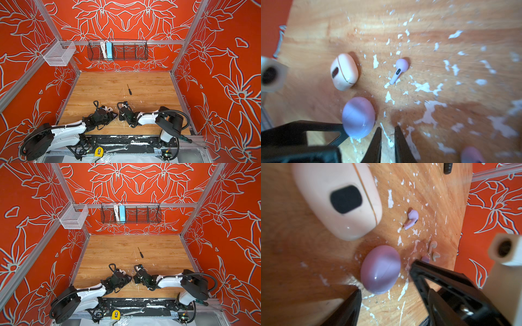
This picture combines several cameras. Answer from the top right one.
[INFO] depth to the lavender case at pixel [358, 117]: 11.1 centimetres
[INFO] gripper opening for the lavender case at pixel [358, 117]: 4.5 centimetres
